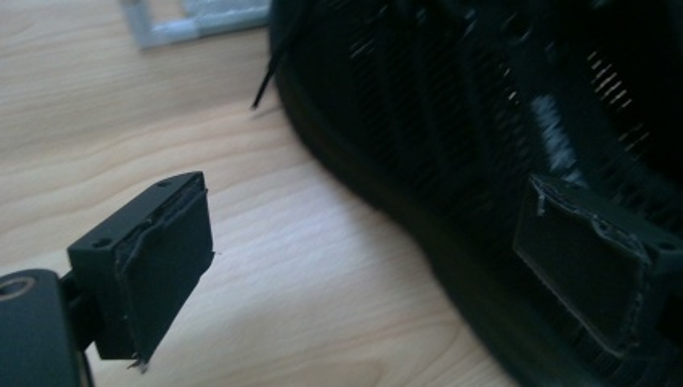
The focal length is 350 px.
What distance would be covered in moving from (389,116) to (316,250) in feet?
0.223

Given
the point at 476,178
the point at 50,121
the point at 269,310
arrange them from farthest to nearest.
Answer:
the point at 50,121 → the point at 269,310 → the point at 476,178

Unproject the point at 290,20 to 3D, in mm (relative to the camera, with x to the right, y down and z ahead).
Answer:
(-24, -82, 165)

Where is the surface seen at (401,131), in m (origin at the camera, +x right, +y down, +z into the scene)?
(0.024, -0.025, 0.138)

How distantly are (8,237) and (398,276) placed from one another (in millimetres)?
168

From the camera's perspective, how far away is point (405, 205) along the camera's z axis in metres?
0.150

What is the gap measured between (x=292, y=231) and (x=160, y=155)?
76 millimetres

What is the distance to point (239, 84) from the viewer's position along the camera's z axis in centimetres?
19.8

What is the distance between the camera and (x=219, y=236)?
158 millimetres

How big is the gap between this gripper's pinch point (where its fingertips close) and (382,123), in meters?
0.044

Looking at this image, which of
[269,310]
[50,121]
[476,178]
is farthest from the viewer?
[50,121]

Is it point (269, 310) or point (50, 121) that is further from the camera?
point (50, 121)

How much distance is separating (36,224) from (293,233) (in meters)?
0.111

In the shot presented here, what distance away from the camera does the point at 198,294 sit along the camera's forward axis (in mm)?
146

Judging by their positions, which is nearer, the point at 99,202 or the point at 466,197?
the point at 466,197

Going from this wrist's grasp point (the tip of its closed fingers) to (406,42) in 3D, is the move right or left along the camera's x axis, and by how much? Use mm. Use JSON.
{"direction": "right", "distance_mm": 20}

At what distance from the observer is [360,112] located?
0.489ft

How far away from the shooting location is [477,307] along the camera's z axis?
14.6 centimetres

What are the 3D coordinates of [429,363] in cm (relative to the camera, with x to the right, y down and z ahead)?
(3.7, 7.1, 14.6)

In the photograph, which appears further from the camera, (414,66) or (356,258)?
(356,258)

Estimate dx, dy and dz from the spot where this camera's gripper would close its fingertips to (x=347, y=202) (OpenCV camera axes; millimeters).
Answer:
(-2, 9, 66)

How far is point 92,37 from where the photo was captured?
0.198 m

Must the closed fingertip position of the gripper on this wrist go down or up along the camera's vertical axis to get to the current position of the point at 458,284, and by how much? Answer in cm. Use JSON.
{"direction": "down", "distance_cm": 4.4}

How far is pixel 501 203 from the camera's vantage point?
120mm

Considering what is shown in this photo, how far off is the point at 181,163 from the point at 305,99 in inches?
2.71

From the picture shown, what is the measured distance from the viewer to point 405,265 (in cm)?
16.4
